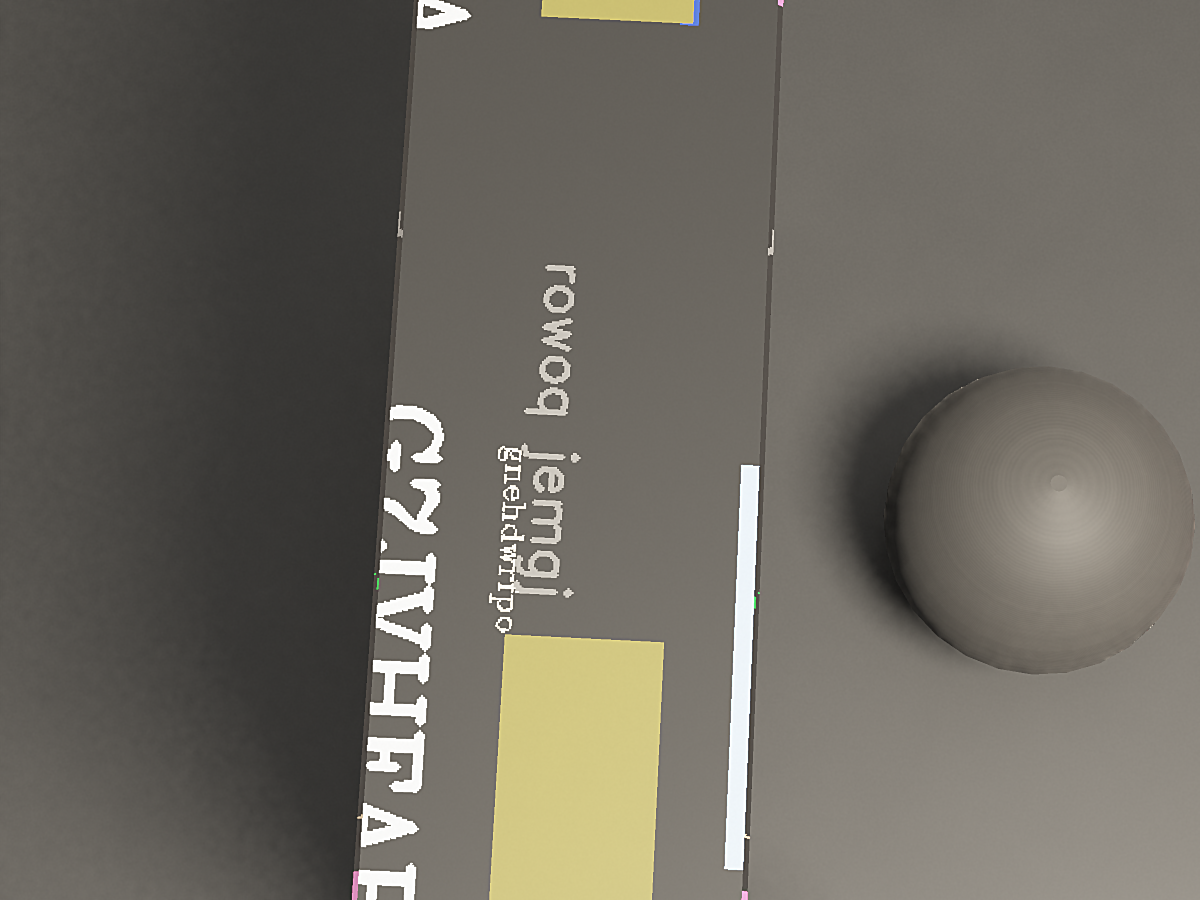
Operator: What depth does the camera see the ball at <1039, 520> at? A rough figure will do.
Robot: 70cm
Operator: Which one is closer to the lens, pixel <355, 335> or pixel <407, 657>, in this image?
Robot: pixel <407, 657>
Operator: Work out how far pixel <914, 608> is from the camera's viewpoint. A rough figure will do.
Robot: 73cm
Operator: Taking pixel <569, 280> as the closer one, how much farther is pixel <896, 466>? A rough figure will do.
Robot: 24cm
